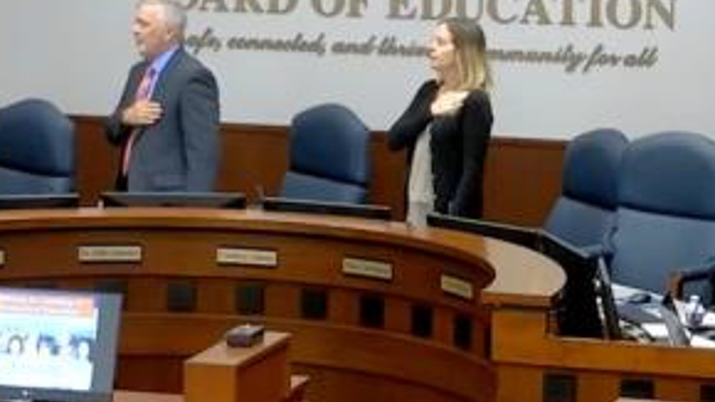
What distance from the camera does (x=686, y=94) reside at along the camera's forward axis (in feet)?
39.3

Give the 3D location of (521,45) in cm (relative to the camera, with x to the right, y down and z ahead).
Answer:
(77, -73, 1211)

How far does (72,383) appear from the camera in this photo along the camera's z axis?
22.6ft

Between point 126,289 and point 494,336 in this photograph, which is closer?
point 494,336

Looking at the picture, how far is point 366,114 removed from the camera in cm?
1232

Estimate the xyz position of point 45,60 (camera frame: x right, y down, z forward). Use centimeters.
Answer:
(-153, -69, 1270)

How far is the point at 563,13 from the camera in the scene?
12.0m

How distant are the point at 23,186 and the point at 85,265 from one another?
2379 mm

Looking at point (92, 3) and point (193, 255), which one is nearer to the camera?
point (193, 255)

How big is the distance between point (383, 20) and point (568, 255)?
4893 mm

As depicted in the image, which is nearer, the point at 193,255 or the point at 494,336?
the point at 494,336

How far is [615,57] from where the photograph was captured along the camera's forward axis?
1200cm

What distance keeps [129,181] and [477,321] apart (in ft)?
7.27

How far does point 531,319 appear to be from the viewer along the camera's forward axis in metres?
7.20

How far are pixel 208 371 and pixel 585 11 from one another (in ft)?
18.6

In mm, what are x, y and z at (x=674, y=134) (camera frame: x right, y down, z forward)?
(1280, -269, 10495)

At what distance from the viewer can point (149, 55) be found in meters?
9.65

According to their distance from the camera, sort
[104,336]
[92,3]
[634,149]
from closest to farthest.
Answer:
[104,336], [634,149], [92,3]

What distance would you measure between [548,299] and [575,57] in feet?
16.4

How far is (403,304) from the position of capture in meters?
8.32

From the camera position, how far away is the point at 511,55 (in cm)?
1213

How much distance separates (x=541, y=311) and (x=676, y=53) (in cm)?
496

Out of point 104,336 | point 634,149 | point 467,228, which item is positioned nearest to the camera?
point 104,336
